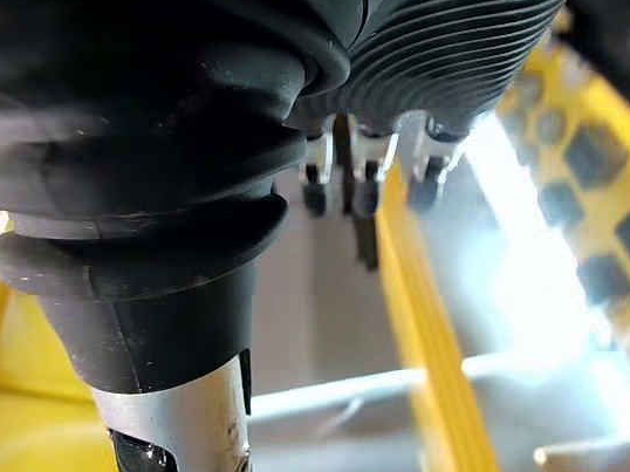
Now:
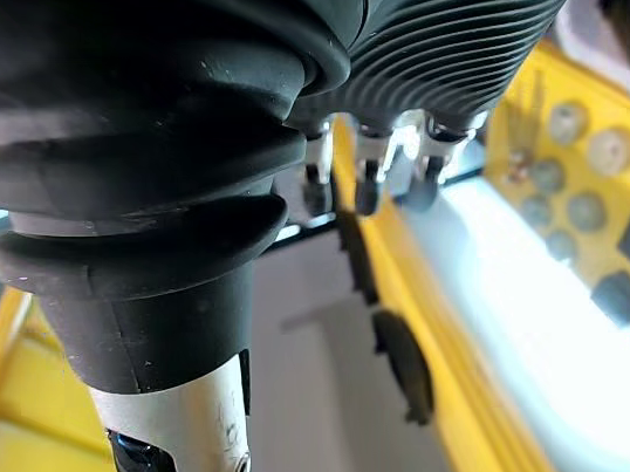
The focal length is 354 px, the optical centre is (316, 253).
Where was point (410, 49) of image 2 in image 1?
on the gripper
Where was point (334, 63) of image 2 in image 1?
on the gripper
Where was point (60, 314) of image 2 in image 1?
on the gripper
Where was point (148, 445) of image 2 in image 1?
on the gripper
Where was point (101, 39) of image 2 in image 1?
on the gripper
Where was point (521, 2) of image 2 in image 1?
on the gripper
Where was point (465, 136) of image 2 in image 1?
on the gripper
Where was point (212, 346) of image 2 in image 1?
on the gripper
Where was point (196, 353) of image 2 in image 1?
on the gripper
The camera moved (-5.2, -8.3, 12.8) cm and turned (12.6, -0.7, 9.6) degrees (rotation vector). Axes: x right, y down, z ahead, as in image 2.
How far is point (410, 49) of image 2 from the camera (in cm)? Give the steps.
In image 1: it moves with the camera, so can't triangulate
Depth by eye ≈ 8.9 cm
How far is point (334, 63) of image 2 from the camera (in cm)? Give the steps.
In image 1: it moves with the camera, so can't triangulate
Depth by eye ≈ 6.7 cm
